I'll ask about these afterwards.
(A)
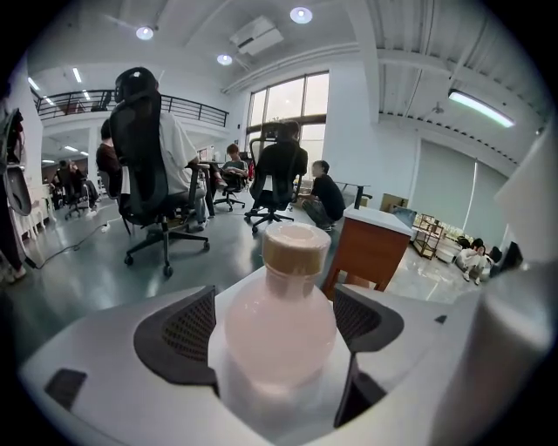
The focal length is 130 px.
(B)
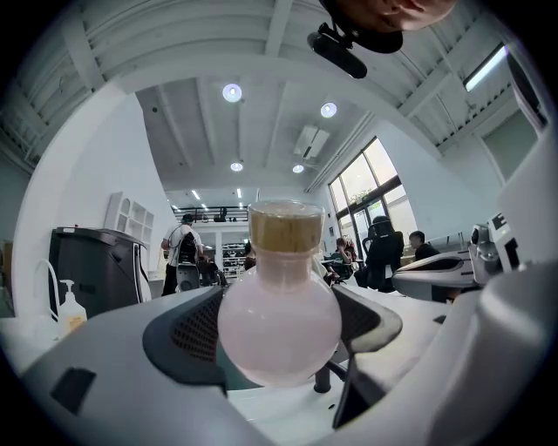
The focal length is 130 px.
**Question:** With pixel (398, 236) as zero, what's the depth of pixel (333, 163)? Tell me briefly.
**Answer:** The front-to-back separation from pixel (398, 236) back to pixel (333, 163) is 4.19 m.

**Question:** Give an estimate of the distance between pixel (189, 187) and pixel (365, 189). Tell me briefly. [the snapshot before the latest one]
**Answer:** Going straight from pixel (189, 187) to pixel (365, 189) covers 3.51 m.

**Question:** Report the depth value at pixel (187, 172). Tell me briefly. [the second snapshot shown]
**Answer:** The distance from the camera to pixel (187, 172) is 5.63 m.

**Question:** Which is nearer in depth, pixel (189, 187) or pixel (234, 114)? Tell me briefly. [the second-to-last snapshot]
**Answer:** For pixel (189, 187) versus pixel (234, 114), closer to the camera is pixel (189, 187).

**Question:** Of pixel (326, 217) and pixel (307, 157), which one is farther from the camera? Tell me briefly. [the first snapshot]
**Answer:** Of pixel (307, 157) and pixel (326, 217), the more remote from the camera is pixel (326, 217).

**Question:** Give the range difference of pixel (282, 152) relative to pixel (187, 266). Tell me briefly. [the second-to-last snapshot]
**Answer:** Pixel (282, 152) is farther from the camera than pixel (187, 266) by 0.38 m.

